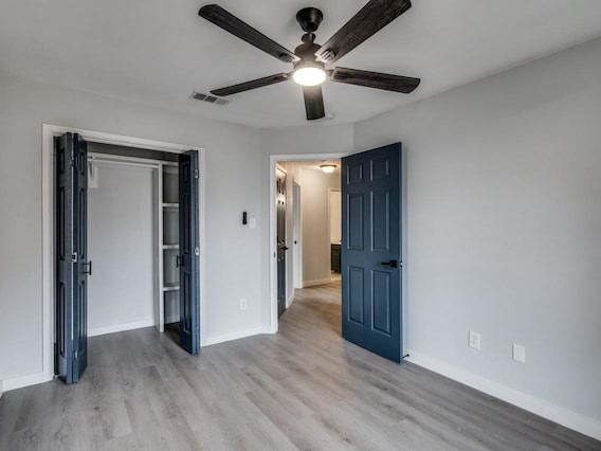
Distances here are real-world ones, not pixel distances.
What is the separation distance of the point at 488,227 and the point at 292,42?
2.01 meters

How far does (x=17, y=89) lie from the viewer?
2.65 meters

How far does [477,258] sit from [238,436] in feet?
7.21

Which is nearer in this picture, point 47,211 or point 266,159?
point 47,211

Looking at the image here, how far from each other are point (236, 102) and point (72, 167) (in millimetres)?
1510

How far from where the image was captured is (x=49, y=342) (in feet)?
9.02

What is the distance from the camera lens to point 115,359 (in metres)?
3.23

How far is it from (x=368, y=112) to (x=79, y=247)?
117 inches

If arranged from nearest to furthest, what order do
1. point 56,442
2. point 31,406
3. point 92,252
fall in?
point 56,442
point 31,406
point 92,252

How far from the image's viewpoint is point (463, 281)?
9.34ft

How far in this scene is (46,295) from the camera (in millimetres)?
2756

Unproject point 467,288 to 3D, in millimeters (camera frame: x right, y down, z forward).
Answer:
(1382, 522, 2823)

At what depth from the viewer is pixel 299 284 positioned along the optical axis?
6.88 meters

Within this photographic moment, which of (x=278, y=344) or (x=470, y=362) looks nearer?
(x=470, y=362)

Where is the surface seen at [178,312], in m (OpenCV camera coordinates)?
(-1.64, 1.17, 4.50)

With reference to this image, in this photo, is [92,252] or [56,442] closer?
[56,442]

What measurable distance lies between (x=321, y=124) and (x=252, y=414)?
2.96m

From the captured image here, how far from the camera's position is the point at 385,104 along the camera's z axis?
3279mm

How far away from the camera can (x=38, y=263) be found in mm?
2730

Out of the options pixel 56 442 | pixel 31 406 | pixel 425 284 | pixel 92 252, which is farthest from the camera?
pixel 92 252

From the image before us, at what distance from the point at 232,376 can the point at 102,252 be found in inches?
89.2

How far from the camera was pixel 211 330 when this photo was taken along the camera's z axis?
368 centimetres

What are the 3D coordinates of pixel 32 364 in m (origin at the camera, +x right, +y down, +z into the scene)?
(-2.17, 1.13, 2.70)
